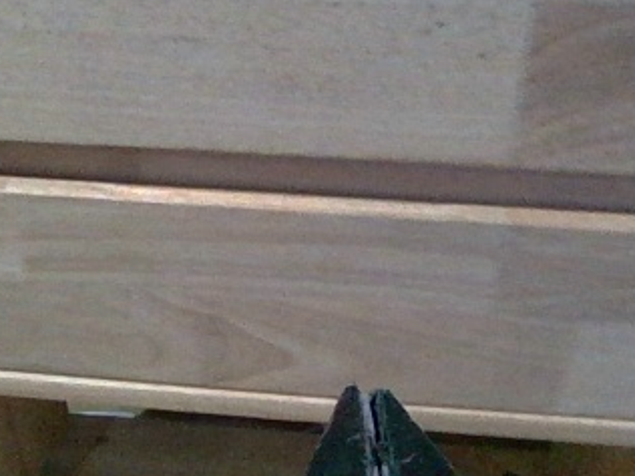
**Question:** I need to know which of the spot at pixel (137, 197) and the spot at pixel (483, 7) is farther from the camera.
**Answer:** the spot at pixel (137, 197)

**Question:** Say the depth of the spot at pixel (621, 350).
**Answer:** ~430 mm

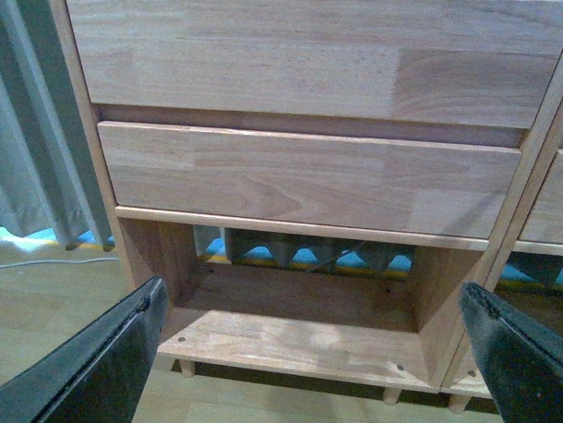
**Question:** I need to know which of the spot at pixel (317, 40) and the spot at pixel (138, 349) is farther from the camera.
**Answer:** the spot at pixel (317, 40)

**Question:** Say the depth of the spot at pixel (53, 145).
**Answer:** ~1044 mm

